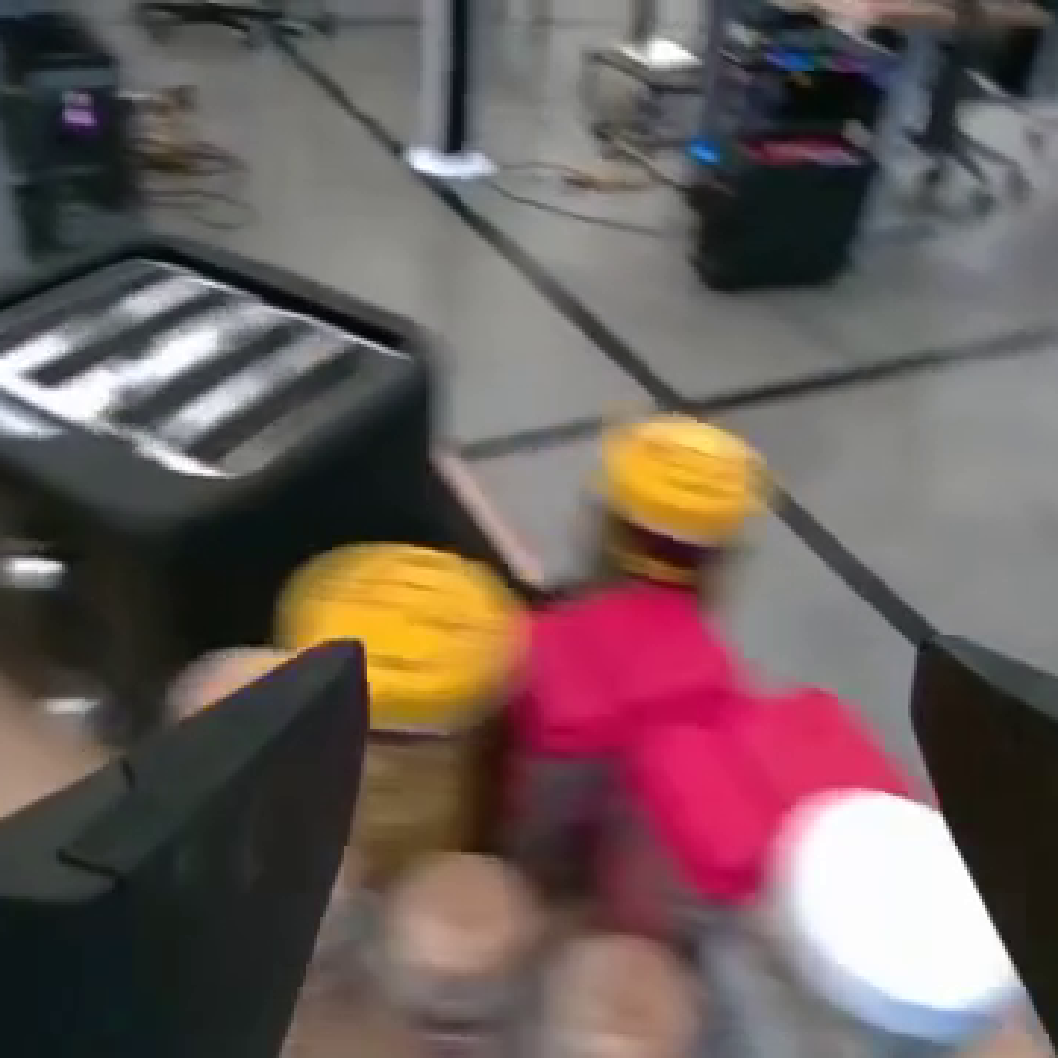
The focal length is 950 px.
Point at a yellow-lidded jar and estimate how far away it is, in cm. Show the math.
Location: (401, 598)
Edges: (372, 546), (472, 822)
Span in pixels = sqrt((472 - 372)^2 + (822 - 546)^2) = 294 px
Physical span ≈ 7.7 cm
Distance = focal length * physical span / span in pixels = 950 * 7.7 / 294 = 24.9 cm
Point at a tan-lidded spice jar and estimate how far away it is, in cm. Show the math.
Location: (459, 938)
Edges: (385, 930), (524, 975)
Span in pixels = sqrt((524 - 385)^2 + (975 - 930)^2) = 146 px
Physical span ≈ 3.3 cm
Distance = focal length * physical span / span in pixels = 950 * 3.3 / 146 = 21.5 cm
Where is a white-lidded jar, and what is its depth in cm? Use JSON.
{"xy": [886, 936], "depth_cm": 17.4}
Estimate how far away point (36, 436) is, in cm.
41.1
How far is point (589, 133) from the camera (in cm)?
370.3
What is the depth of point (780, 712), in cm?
24.6
